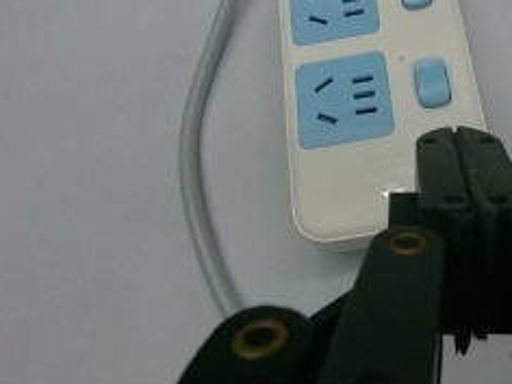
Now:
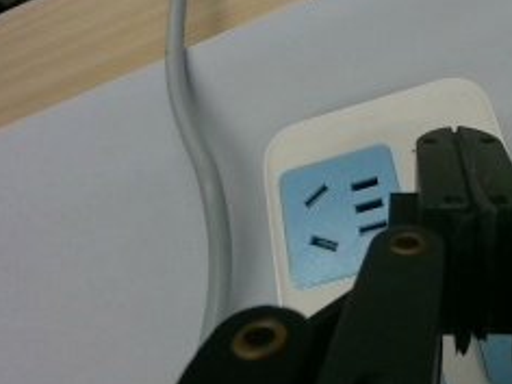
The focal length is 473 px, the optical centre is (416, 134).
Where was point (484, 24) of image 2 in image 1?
out of view
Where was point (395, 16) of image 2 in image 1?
out of view
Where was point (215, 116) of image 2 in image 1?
out of view
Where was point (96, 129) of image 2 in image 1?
out of view
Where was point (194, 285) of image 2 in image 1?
out of view
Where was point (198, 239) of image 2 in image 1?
out of view
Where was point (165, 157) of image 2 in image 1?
out of view
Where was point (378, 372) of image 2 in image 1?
on the gripper
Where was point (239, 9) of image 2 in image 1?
out of view
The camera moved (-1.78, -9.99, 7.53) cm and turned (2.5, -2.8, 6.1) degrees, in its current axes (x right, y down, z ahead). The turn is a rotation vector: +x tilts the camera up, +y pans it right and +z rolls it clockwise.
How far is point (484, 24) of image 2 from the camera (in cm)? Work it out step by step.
Same point in image 1: out of view, so can't triangulate
Depth by eye ≈ 18.1 cm
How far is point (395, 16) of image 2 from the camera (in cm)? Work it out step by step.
Same point in image 1: out of view, so can't triangulate
Depth by eye ≈ 19.0 cm
